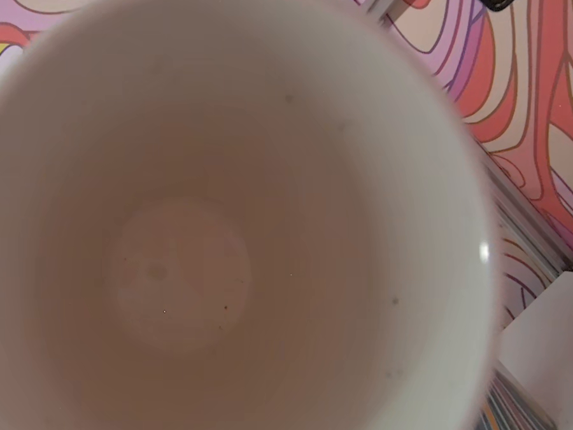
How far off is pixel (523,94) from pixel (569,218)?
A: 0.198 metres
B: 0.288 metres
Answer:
A
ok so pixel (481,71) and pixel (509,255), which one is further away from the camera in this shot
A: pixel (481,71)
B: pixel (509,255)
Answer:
B
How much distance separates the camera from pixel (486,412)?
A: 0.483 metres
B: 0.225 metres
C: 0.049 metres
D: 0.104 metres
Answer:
A
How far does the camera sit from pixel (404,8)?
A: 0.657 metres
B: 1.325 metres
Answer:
A
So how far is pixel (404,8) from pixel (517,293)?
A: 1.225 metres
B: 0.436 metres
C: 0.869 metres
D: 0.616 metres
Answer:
B
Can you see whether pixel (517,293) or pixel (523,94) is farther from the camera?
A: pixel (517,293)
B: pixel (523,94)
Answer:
A
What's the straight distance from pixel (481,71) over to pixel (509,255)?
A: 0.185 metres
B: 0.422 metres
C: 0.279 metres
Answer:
C
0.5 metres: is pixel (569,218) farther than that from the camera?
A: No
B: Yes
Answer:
B
